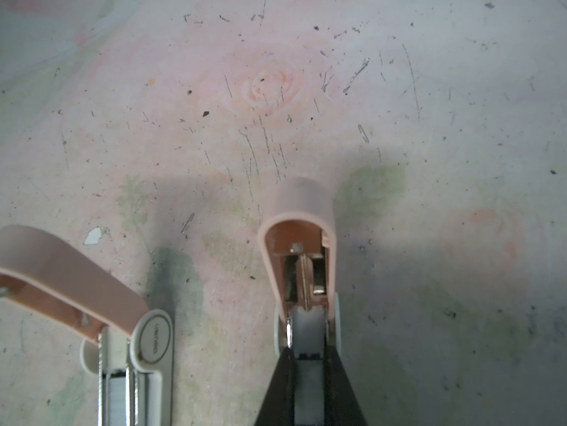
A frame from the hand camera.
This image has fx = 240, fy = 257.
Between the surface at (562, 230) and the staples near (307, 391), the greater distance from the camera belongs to the surface at (562, 230).
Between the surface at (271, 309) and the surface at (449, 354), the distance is 87 millimetres.
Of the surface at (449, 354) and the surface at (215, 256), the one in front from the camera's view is the surface at (449, 354).
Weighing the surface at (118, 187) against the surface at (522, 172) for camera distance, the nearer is the surface at (522, 172).
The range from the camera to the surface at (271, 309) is 125 millimetres.
